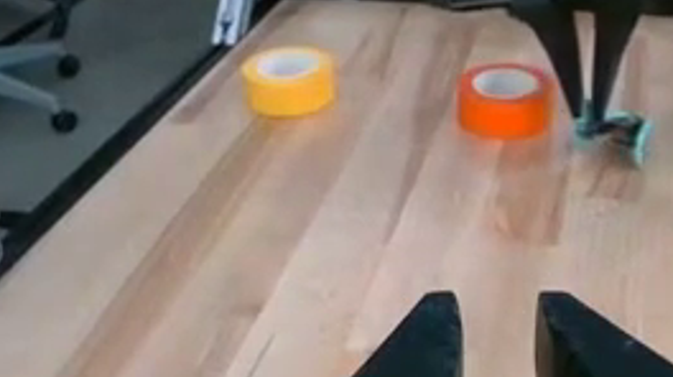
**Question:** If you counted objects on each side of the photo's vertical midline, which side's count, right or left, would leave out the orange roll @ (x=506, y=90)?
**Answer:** left

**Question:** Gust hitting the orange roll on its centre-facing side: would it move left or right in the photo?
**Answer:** right

